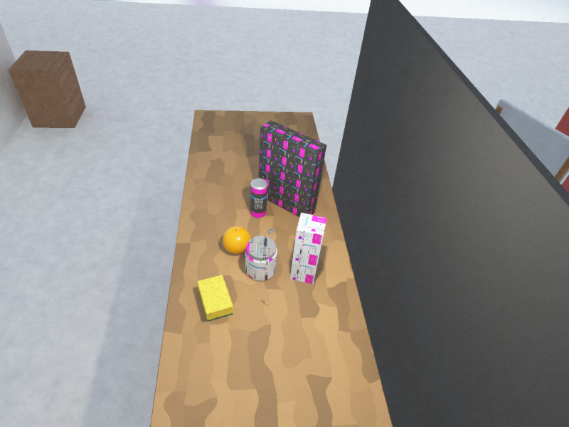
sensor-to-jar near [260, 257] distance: 107.9 cm
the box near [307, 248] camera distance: 105.5 cm
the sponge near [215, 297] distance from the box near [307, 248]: 27.7 cm
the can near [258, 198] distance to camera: 126.3 cm
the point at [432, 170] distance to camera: 105.3 cm
